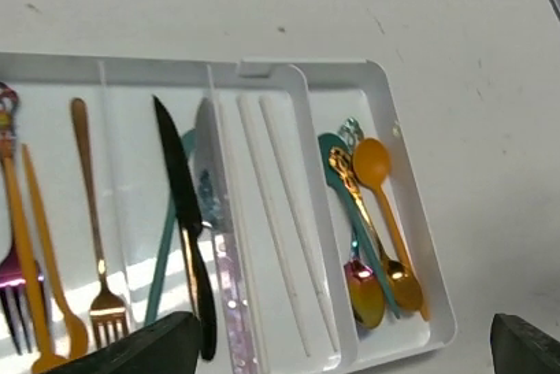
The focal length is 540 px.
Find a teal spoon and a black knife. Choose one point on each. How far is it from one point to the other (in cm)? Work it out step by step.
Teal spoon: pixel (327, 140), depth ≈ 48.9 cm
Black knife: pixel (188, 213), depth ≈ 42.6 cm
Offset in the image plane ≈ 12.9 cm
Depth offset = 48.9 - 42.6 = 6.3 cm
Total distance = sqrt(offset in the image plane^2 + depth offset^2) = sqrt(12.9^2 + 6.3^2) = 14.4 cm
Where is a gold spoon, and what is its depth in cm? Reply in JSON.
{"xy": [370, 160], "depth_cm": 50.2}
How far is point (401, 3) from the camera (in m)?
0.587
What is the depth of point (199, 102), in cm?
45.6
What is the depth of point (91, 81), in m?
0.421
